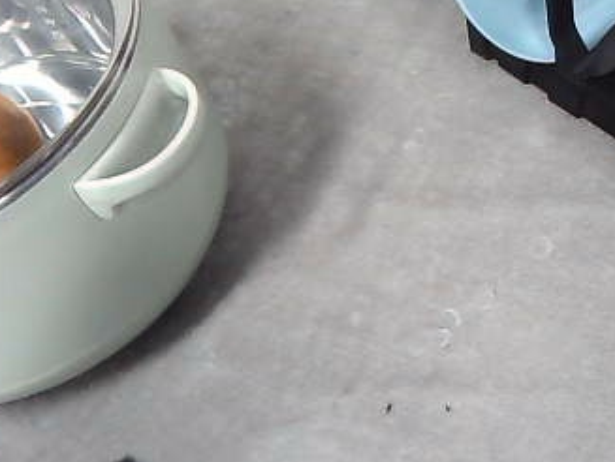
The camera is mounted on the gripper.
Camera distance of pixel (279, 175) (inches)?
It's roughly 20.4 inches from the lens.
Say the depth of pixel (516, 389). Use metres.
Looks like 0.395 metres.
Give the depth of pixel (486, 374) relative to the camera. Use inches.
It's 15.9 inches away.
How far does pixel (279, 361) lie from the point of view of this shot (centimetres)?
That's 43.9 centimetres.
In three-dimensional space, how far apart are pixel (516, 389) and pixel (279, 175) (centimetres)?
~20.2 centimetres
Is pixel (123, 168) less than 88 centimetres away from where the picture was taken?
Yes.
